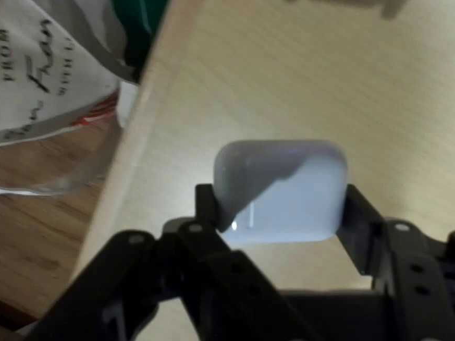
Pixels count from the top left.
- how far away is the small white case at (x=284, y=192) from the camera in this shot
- 15.1 cm.
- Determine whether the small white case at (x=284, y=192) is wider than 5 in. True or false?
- False.
